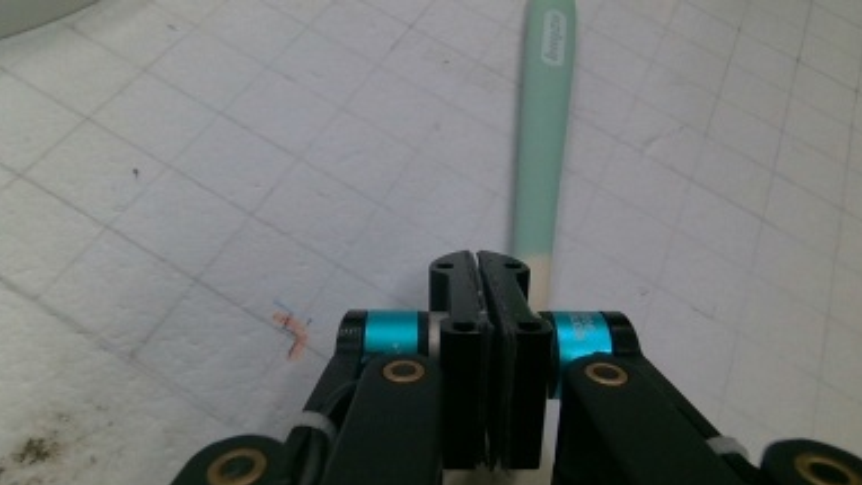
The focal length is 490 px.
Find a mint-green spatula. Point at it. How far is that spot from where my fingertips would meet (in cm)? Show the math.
Where the fingertips would meet: at (468, 302), depth ≈ 11.4 cm
Mint-green spatula: at (542, 136), depth ≈ 13.7 cm
Ahead = object depth - fingertip depth = 13.7 - 11.4 = 2.3 cm
Right of the fingertips ≈ 2.3 cm
Down from the fingertips ≈ -4.5 cm
Total distance = sqrt(ahead^2 + right^2 + down^2) = sqrt(2.3^2 + 2.3^2 + (-4.5)^2) = 5.6 cm
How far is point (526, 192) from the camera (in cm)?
12.9
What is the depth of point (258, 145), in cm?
12.4
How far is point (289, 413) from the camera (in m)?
0.10
